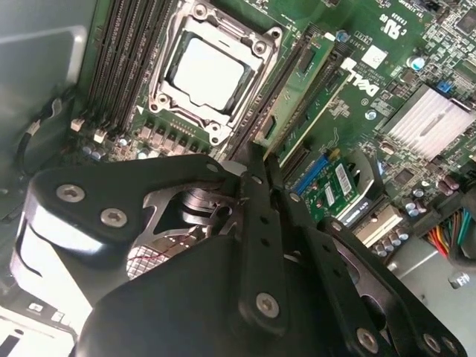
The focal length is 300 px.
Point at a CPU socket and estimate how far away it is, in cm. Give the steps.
Location: (209, 71)
Edges: (193, 123), (231, 17)
Size in pixels = sqrt((231 - 193)^2 + (123 - 17)^2) = 113 px
Physical size ≈ 8.3 cm
Distance from the camera = focal length * physical size / size in pixels = 300 * 8.3 / 113 = 22.0 cm
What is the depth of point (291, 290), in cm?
8.2
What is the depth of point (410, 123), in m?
0.21
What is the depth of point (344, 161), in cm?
21.7
